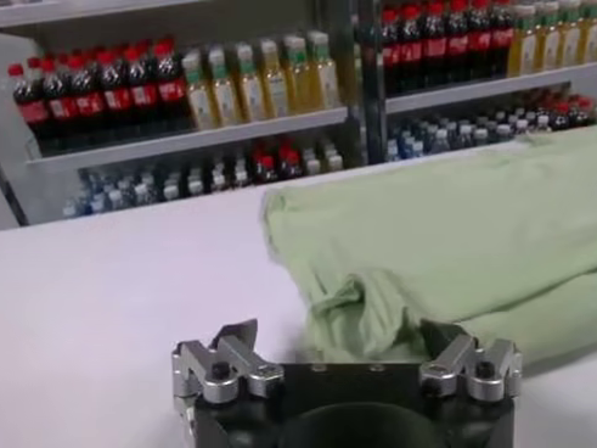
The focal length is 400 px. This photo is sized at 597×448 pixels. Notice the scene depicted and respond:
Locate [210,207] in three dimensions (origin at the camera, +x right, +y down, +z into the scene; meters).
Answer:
(-0.098, -0.018, 0.459)

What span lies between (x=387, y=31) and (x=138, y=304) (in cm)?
106.6

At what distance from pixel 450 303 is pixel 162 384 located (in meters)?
0.189

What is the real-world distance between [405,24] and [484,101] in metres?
0.503

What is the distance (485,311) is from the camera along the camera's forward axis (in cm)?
25.6

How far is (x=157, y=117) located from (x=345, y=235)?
36.33 inches

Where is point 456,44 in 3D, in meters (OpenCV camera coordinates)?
(0.459, -0.519, 1.147)

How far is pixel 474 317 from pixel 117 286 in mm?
280

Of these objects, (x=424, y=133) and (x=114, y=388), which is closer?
(x=114, y=388)

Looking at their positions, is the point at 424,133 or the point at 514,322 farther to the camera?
the point at 424,133

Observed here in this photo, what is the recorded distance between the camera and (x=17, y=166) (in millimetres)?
1075

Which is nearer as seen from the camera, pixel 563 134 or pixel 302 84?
pixel 563 134

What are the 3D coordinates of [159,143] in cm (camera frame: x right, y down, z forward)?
(-37.7, -22.0, 111.3)

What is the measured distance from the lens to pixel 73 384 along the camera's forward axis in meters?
0.250

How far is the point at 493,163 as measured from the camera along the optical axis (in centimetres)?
44.6

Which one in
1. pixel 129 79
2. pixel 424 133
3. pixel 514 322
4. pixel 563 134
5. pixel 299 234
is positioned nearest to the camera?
pixel 514 322

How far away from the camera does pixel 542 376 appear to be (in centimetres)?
20.5

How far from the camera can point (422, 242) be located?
335mm

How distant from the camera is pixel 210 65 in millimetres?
1096

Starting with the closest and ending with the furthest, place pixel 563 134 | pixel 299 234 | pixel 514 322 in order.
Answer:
pixel 514 322, pixel 299 234, pixel 563 134

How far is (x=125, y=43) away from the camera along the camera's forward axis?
1.287 m

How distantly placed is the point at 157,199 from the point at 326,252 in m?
0.984

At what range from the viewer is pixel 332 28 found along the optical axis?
1135 mm
